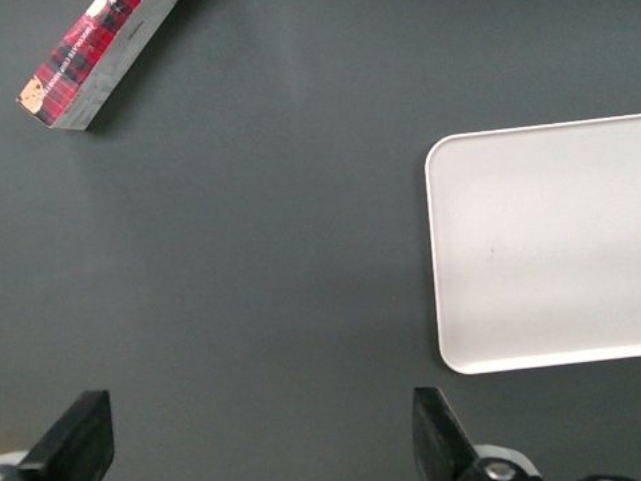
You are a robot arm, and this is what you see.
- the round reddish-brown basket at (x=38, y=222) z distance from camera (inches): Round reddish-brown basket not visible.
